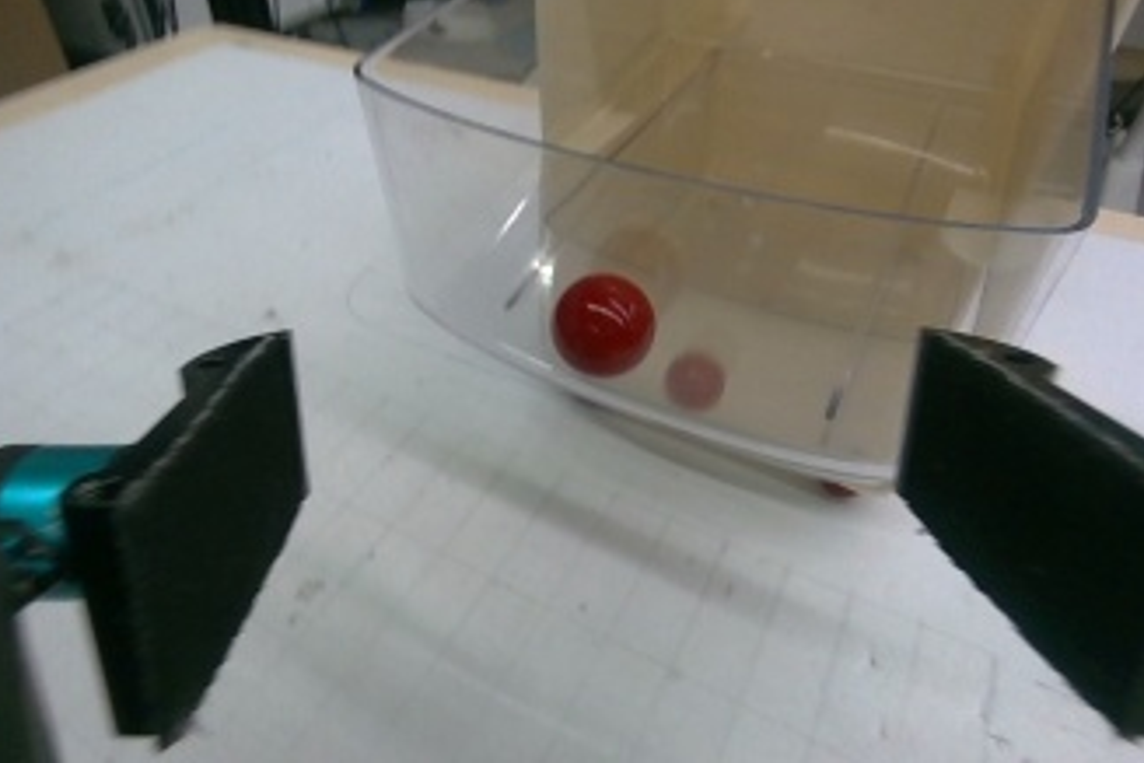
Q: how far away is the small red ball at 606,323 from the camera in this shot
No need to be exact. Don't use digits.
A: five inches
